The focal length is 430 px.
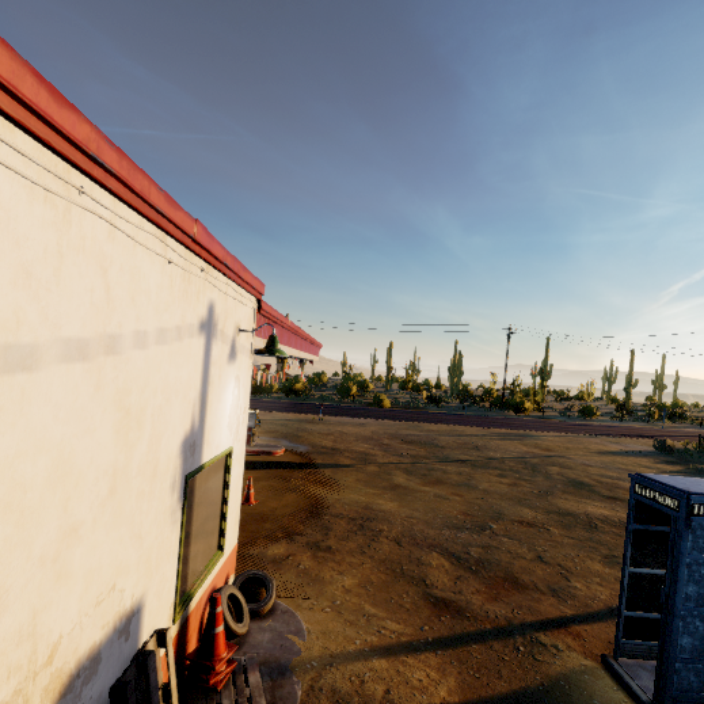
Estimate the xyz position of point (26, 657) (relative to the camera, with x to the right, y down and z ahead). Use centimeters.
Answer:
(-180, 170, 233)

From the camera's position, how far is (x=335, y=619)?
6375 millimetres

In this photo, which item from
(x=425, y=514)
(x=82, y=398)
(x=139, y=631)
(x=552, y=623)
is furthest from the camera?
(x=425, y=514)

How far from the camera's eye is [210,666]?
15.0ft

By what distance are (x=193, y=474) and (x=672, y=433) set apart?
129 feet

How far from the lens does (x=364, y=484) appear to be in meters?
14.2

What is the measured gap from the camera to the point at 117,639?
3.31 meters

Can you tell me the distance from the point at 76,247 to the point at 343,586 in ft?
22.5

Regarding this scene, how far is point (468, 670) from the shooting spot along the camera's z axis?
5.47m

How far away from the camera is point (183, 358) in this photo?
427cm

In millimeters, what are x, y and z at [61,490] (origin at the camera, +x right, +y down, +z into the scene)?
(-1724, 833, 2556)

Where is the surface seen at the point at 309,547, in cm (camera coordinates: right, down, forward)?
(-88, 413, 888)

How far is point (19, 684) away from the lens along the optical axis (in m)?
2.29

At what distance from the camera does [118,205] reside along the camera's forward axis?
299cm

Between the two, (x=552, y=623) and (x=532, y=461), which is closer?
(x=552, y=623)

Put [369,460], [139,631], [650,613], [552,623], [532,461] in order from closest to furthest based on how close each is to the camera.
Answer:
1. [139,631]
2. [650,613]
3. [552,623]
4. [369,460]
5. [532,461]

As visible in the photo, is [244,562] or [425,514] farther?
[425,514]

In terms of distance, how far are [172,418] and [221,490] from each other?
242 centimetres

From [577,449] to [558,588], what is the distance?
17024 millimetres

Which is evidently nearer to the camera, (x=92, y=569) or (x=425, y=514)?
(x=92, y=569)

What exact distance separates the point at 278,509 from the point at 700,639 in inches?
343

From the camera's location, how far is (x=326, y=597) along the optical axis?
6952 mm

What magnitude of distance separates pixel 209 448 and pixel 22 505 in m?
3.03
